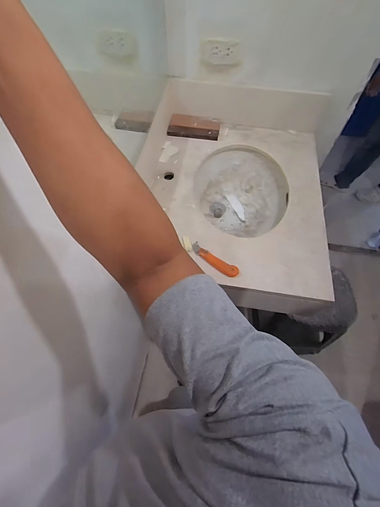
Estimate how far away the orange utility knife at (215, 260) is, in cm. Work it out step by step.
Opposite edges: (192, 247), (238, 275)
Real size across the view ≈ 15.6 cm
Size in the image = √((238 - 192)² + (275 - 247)²) = 54 px
Focal length ≈ 260 px
Depth = focal length × real size / size in the image = 260 × 15.6 / 54 = 75.1 cm
